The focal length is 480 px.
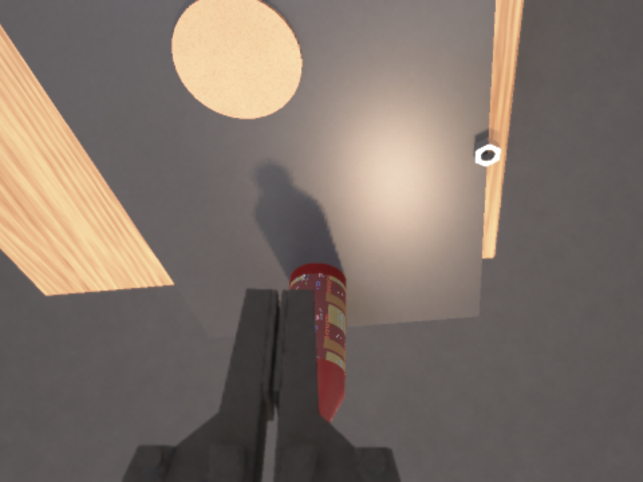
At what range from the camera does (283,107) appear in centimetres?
38.1

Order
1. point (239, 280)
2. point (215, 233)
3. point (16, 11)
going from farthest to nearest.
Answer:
point (239, 280) → point (215, 233) → point (16, 11)

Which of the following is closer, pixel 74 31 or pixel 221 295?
pixel 74 31

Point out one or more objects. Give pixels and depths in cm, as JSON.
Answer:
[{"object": "nut", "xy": [486, 157], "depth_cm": 40.0}, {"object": "coaster", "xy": [237, 56], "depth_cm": 34.8}]

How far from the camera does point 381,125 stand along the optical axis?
0.39 meters

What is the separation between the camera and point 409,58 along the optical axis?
34.7 cm

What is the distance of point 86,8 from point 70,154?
0.14 metres

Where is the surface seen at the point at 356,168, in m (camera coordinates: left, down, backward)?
(-0.031, -0.064, -0.420)

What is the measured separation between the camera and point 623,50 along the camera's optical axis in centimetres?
115.7

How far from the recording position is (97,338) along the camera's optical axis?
222.1 centimetres

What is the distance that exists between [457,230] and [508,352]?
1910 millimetres

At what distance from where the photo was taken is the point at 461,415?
2649mm

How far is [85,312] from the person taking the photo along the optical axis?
207.5cm

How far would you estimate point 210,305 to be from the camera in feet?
1.90

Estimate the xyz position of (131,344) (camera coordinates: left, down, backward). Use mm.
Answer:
(887, 485, -2250)

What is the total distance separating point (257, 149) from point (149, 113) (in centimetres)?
9.1

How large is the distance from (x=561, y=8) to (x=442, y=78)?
3.174 feet

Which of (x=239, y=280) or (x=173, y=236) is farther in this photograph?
(x=239, y=280)
